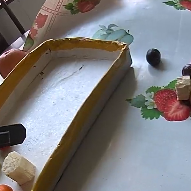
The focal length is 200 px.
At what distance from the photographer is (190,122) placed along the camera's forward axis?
209 mm

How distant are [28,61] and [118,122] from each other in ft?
0.735

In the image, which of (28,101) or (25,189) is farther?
(28,101)

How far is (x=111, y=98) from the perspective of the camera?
0.909 ft

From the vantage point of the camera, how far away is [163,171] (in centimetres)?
17.8

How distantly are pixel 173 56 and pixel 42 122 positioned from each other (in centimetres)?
22.9

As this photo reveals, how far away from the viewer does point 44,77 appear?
1.214ft

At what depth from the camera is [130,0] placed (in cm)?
42.8

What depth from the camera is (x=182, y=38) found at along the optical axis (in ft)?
1.033

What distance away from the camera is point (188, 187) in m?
0.156

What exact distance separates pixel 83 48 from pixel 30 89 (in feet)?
0.401

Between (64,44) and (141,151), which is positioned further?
(64,44)

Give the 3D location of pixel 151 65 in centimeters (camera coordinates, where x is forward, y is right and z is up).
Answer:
(29.9, 8.6, 5.0)

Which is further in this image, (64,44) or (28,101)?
(64,44)

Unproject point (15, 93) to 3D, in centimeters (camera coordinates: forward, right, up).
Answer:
(35.0, -15.0, 1.0)

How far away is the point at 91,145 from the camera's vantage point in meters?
0.231

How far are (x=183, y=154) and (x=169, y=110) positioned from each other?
0.064m
